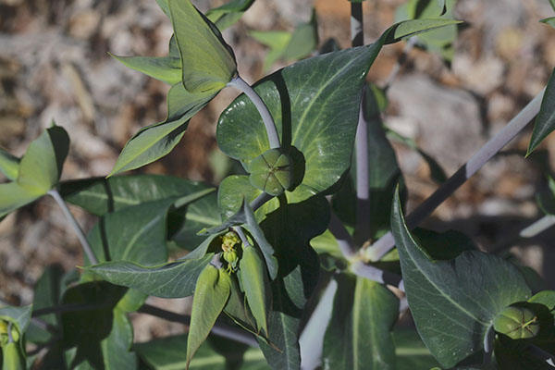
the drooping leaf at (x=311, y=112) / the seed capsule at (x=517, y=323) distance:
7.7 centimeters
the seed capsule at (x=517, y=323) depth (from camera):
23.0 centimeters
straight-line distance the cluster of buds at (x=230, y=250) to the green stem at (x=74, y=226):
7.5 centimeters
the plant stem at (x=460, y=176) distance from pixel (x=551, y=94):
5.2 centimeters
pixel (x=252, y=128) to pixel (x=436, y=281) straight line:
6.2 centimeters
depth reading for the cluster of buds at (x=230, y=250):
21.8 centimeters
